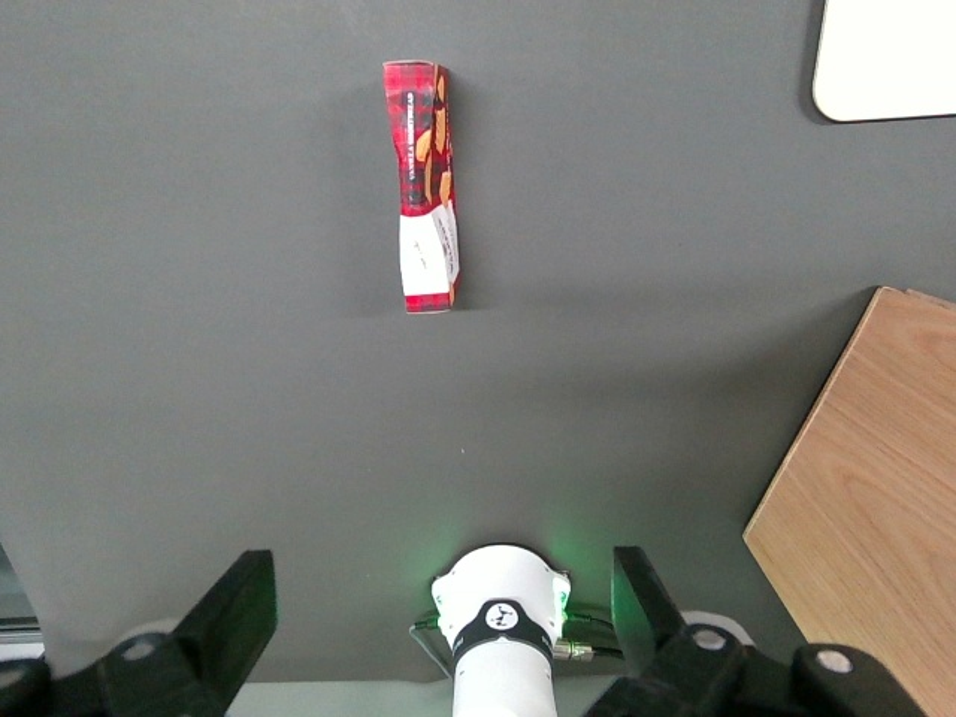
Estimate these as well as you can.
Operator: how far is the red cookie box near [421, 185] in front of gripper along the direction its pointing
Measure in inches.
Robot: 14.1 in
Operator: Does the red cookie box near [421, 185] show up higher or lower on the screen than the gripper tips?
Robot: higher
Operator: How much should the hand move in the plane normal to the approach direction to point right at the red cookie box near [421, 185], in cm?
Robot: 3.7 cm left, then 14.8 cm up
